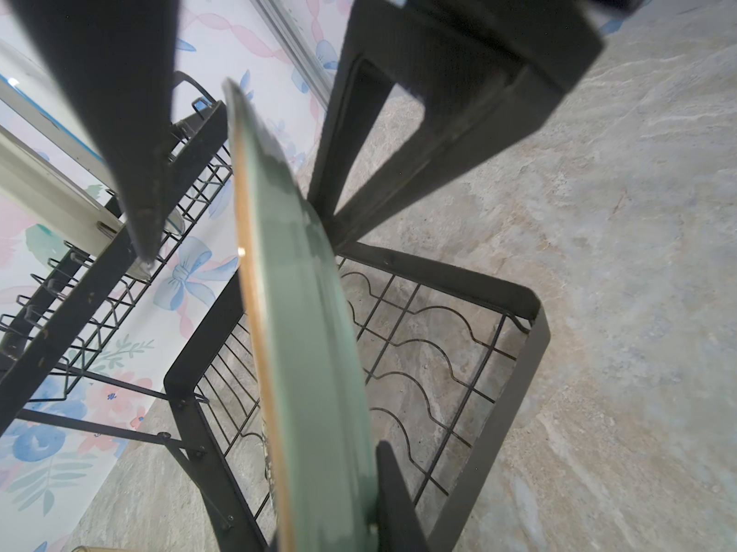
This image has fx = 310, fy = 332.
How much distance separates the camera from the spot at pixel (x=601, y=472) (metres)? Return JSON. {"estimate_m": 0.209}
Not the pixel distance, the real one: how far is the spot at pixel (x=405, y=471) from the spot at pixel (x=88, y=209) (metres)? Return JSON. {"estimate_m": 0.309}
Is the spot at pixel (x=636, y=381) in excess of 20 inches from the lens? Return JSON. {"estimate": false}
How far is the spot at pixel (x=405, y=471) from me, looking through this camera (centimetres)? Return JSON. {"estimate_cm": 26.7}
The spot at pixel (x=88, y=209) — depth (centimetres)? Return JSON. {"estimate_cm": 19.9}
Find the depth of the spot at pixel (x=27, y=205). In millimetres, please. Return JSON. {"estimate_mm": 165}
